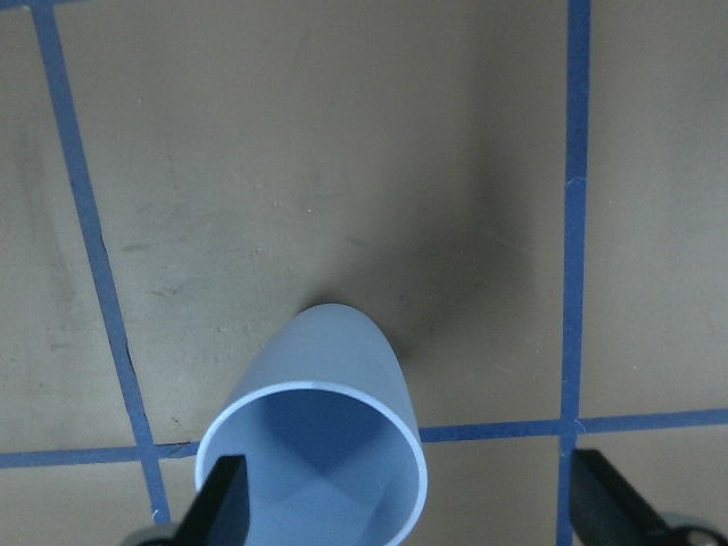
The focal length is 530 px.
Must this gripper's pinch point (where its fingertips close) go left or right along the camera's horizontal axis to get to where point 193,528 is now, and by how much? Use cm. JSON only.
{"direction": "left", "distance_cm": 4.8}

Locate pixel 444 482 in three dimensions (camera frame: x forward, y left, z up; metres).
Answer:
(0.301, -0.044, -0.119)

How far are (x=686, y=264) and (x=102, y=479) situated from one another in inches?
13.26

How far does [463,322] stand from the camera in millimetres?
271

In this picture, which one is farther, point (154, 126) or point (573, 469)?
point (154, 126)

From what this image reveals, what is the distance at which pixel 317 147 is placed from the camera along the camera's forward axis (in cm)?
24.7

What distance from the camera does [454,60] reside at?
23.5 centimetres

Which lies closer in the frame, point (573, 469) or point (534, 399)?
point (573, 469)

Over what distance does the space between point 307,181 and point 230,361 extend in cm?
10.5

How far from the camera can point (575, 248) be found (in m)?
0.259

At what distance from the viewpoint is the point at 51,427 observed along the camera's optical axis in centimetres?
29.5

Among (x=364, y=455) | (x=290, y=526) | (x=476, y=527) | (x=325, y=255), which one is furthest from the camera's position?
(x=476, y=527)

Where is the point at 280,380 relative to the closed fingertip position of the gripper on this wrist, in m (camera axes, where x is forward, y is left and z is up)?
(0.009, 0.039, 0.023)

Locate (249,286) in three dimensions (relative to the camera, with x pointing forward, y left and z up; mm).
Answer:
(268, 59, -7)

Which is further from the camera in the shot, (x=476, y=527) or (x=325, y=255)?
(x=476, y=527)

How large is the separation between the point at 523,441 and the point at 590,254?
11.0cm

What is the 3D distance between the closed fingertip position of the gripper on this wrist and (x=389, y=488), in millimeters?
55

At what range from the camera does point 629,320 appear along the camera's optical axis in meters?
0.270

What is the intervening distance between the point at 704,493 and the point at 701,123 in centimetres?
20.7

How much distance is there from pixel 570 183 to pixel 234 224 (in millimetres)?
162

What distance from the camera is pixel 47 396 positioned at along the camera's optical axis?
11.38 inches

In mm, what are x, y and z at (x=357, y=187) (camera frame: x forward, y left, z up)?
(252, 4, 41)

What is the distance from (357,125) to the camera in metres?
0.244

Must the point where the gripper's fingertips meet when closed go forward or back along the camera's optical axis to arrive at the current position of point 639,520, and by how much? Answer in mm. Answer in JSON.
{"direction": "back", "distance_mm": 50}

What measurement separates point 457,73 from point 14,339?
0.263m

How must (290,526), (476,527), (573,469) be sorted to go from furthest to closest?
1. (476,527)
2. (290,526)
3. (573,469)

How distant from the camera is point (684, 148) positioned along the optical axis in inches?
9.61
